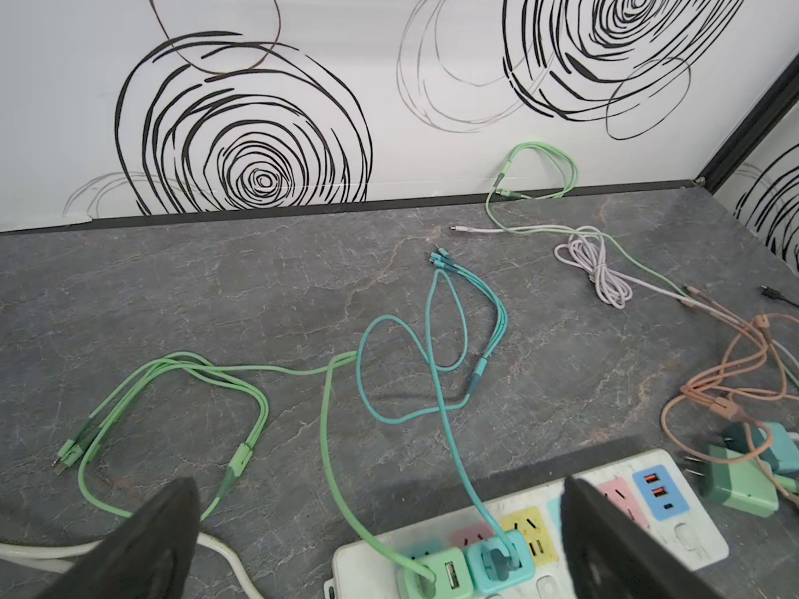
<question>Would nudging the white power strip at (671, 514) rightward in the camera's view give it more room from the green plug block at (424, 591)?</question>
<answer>Yes.</answer>
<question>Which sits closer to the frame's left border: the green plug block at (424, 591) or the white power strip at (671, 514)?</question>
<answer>The green plug block.</answer>
